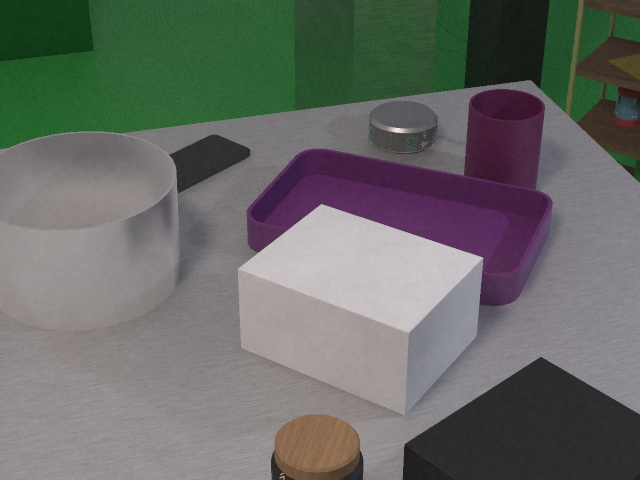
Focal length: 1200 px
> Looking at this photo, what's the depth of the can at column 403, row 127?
1.45 metres
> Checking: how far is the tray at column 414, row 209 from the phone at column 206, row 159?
0.26 metres
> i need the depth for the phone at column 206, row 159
1.44 metres
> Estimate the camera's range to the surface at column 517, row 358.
1.13 metres
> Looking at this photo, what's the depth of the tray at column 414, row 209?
1.35 metres
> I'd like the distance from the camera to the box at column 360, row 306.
1.04 metres
